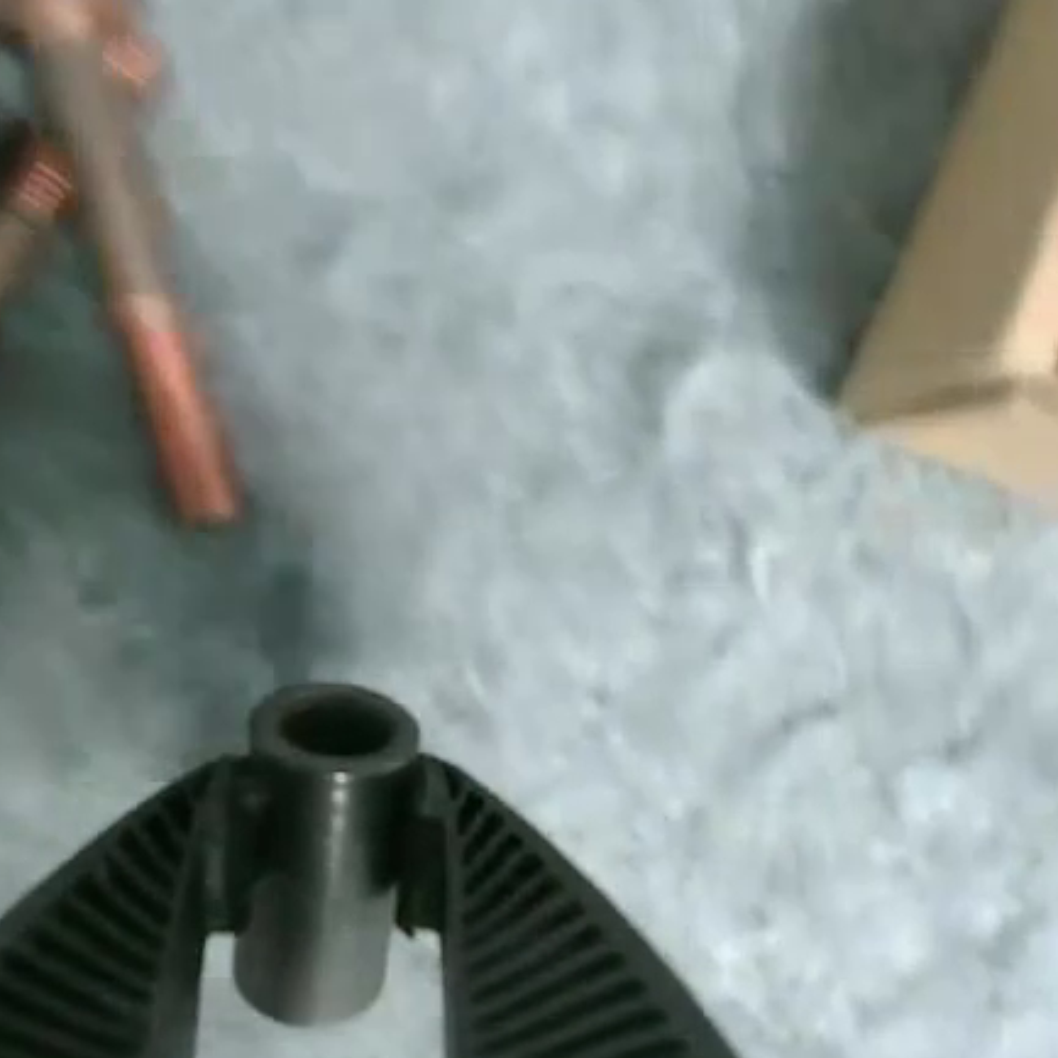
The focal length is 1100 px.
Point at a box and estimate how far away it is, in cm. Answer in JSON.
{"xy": [968, 377], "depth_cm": 11.3}
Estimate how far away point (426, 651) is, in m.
0.148
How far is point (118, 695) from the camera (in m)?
0.149
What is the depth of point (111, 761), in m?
0.149
